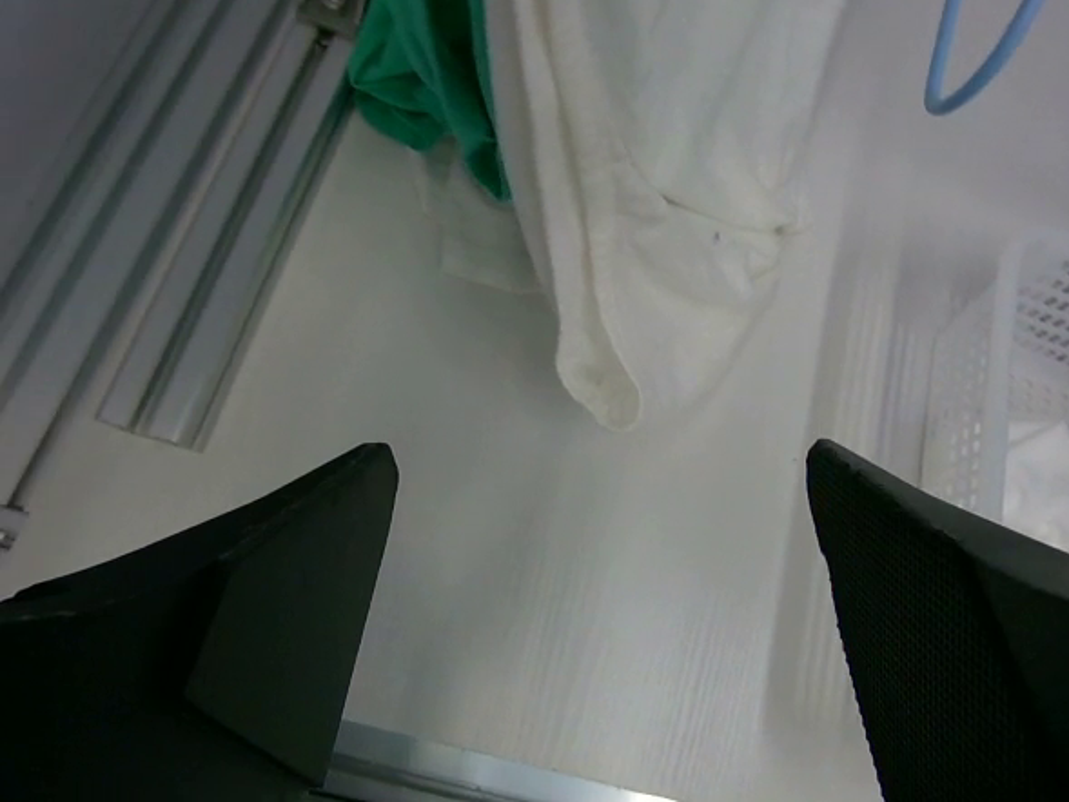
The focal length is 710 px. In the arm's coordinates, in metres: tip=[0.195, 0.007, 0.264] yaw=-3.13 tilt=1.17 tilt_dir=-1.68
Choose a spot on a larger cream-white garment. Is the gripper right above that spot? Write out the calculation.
Larger cream-white garment: at (679, 93)
Spot straight below the gripper: (474, 531)
Gap right in the picture ~ 0.076 m
Gap up in the picture ~ 0.198 m
Picture right, in the arm's axes = (cos(yaw), sin(yaw)) = (cos(-3.13), sin(-3.13)) = (-1.000, -0.012)
Picture up, in the arm's axes = (-sin(yaw), cos(yaw)) = (0.012, -1.000)
Move = gap right * picture right + gap up * picture up = 0.076 * (-1.000, -0.012) + 0.198 * (0.012, -1.000) = (-0.074, -0.199) m
Target = tip + move = (0.195, 0.007) + (-0.074, -0.199) = (0.121, -0.192) m
Length of the move = sqrt((-0.074)**2 + (-0.199)**2) = 0.212 m
Lined up (within 0.02 m)? 0.212 >= 0.02, so no
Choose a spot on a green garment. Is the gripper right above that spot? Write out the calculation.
Green garment: at (418, 68)
Spot straight below the gripper: (474, 531)
Gap right in the picture ~ -0.045 m
Gap up in the picture ~ 0.160 m
Picture right, in the arm's axes = (cos(yaw), sin(yaw)) = (cos(-3.13), sin(-3.13)) = (-1.000, -0.012)
Picture up, in the arm's axes = (-sin(yaw), cos(yaw)) = (0.012, -1.000)
Move = gap right * picture right + gap up * picture up = -0.045 * (-1.000, -0.012) + 0.160 * (0.012, -1.000) = (0.047, -0.159) m
Target = tip + move = (0.195, 0.007) + (0.047, -0.159) = (0.242, -0.152) m
Length of the move = sqrt(0.047**2 + (-0.159)**2) = 0.166 m
Lined up (within 0.02 m)? 0.166 >= 0.02, so no
